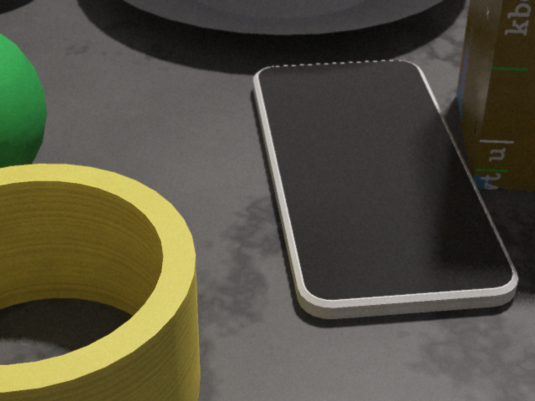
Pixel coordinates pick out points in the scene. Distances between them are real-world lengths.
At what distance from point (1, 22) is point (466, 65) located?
0.728ft

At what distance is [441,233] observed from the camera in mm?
358

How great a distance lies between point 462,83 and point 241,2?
13.0cm

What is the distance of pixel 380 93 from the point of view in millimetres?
431

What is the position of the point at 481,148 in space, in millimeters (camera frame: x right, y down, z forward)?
(78, -19, 381)

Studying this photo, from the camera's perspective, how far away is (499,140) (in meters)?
0.378

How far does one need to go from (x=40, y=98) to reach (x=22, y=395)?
14.6 centimetres

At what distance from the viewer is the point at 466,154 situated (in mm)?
408

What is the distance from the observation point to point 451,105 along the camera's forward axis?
1.443ft

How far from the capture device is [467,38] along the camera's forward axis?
42.0cm

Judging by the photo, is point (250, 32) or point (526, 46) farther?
point (250, 32)

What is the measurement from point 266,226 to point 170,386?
4.14 inches

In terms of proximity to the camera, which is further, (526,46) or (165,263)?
(526,46)

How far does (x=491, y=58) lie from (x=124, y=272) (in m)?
0.147

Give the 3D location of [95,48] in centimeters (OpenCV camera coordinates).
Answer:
(-7.9, -7.0, 47.6)

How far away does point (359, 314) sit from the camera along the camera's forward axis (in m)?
0.334

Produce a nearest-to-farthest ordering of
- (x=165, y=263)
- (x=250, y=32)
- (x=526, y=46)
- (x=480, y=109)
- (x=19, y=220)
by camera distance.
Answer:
1. (x=165, y=263)
2. (x=19, y=220)
3. (x=526, y=46)
4. (x=480, y=109)
5. (x=250, y=32)

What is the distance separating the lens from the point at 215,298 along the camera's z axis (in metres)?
0.343

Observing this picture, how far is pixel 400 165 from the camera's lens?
39.0 centimetres

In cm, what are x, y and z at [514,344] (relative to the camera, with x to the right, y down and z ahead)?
(7.8, 4.5, 32.8)

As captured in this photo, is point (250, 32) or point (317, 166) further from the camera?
point (250, 32)

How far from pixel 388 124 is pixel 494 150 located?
0.160 feet

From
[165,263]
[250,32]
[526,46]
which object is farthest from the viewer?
[250,32]
